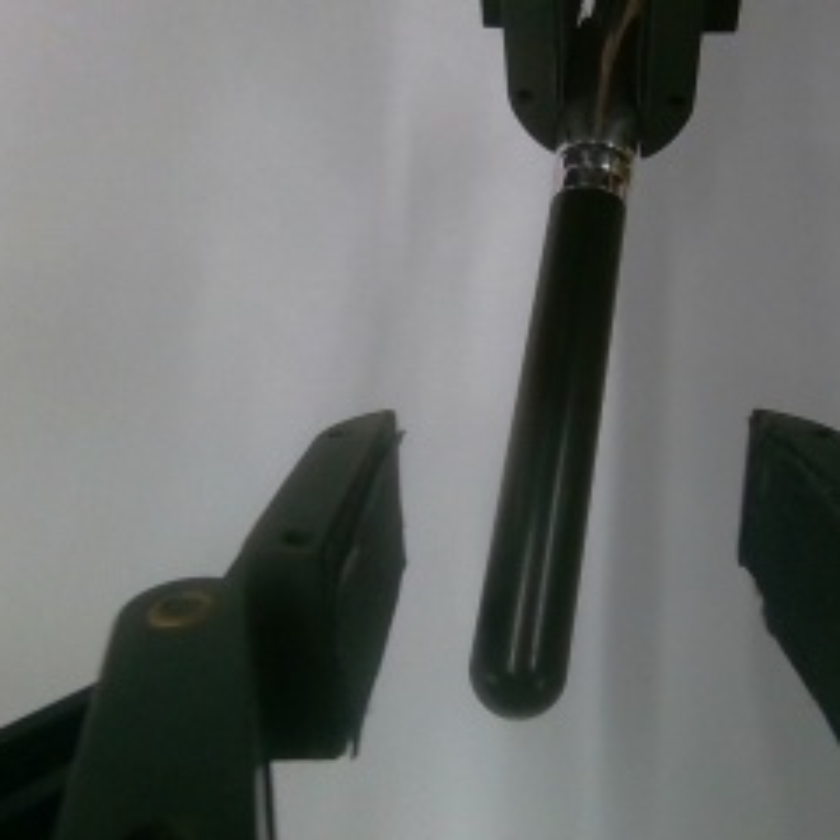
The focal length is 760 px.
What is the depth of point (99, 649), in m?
0.17
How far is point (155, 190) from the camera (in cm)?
20.0
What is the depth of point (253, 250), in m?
0.20
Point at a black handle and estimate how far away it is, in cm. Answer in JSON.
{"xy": [530, 603], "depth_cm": 7.5}
